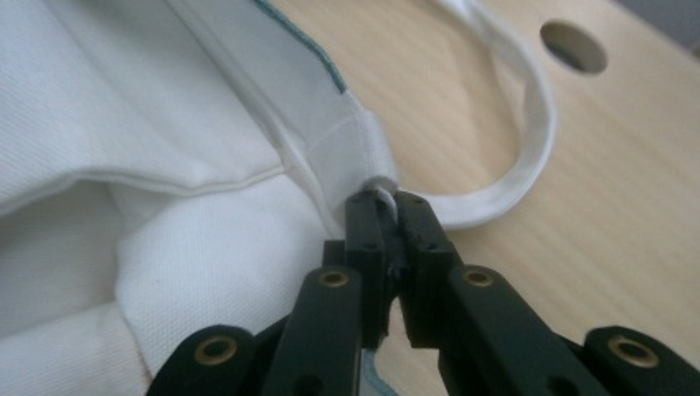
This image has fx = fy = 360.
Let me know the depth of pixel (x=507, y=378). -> It's 4.8 cm away.
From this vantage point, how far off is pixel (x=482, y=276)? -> I'd estimate 7.0 cm.
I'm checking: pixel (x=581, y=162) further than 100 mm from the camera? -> yes
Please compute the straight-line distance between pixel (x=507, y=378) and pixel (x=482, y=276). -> It's about 2.5 cm.
